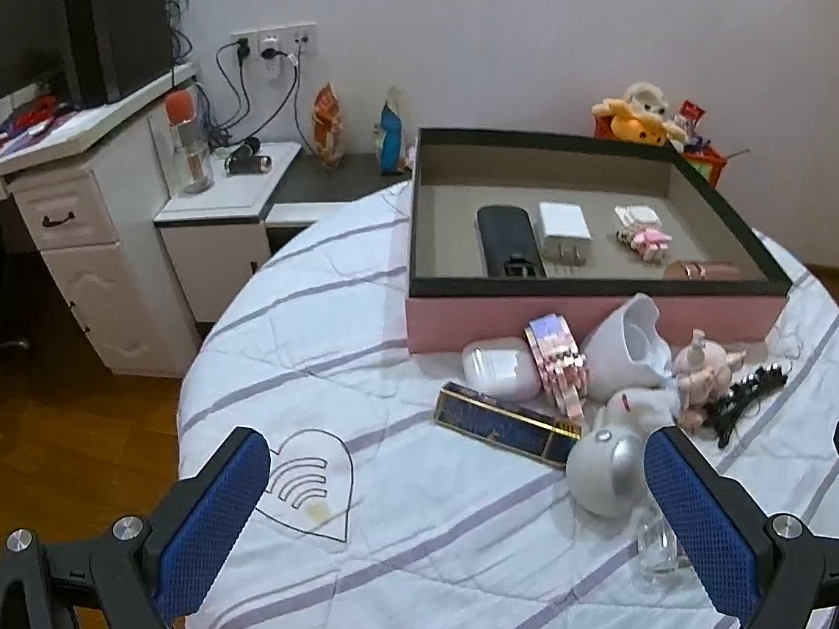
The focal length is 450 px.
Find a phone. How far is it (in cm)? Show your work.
Pixel: (506, 229)
Endpoints: (481, 249), (535, 238)
Size in pixels = sqrt((535 - 481)^2 + (249 - 238)^2) = 55 px
Actual size: about 4.6 cm
Distance = focal length * actual size / size in pixels = 450 * 4.6 / 55 = 37.6 cm
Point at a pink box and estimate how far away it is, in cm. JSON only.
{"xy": [465, 169], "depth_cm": 44.7}
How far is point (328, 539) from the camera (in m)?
0.191
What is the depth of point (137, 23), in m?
0.733
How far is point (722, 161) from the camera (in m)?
0.997
